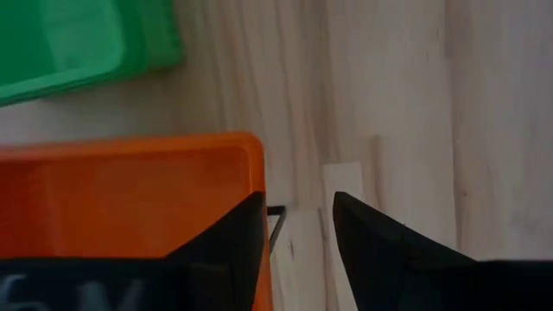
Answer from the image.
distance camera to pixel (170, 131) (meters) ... 0.340
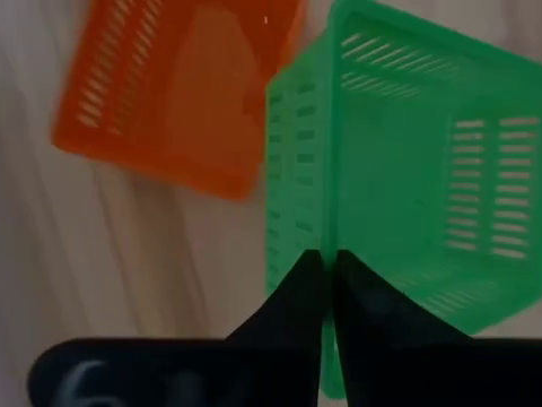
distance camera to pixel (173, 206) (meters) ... 0.253
